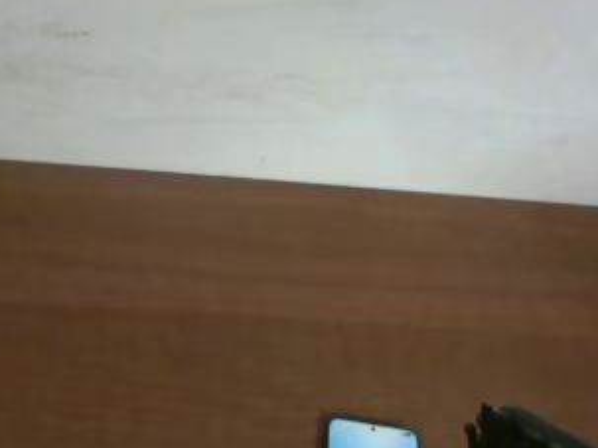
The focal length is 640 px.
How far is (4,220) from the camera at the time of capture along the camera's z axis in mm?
562

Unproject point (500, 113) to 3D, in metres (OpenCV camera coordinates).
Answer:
(0.174, -0.098, 0.599)

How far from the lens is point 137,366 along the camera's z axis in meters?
0.525

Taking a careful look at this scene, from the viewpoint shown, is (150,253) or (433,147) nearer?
(150,253)

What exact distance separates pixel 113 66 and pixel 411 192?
342mm

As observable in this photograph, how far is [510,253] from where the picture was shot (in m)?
0.685

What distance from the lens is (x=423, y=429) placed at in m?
0.562

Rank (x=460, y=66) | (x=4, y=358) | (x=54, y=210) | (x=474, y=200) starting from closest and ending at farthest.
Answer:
(x=4, y=358)
(x=460, y=66)
(x=54, y=210)
(x=474, y=200)

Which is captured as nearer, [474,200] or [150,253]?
[150,253]

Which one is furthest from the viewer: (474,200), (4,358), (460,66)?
(474,200)

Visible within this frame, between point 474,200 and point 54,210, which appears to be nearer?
point 54,210

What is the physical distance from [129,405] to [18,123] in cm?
27.1

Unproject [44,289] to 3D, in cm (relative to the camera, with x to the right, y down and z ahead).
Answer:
(-22.4, 5.8, 53.8)

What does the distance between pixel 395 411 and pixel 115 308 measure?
0.834ft

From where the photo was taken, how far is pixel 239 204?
2.089 feet

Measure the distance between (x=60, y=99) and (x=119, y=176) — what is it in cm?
10.9

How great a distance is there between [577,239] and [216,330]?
396 millimetres

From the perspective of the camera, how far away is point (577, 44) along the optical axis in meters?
0.535

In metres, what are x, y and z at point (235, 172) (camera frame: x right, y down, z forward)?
(-0.065, -0.052, 0.647)

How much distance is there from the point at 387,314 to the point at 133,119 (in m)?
0.293

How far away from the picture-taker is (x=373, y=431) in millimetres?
541

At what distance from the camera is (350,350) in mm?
584

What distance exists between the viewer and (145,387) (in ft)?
1.696
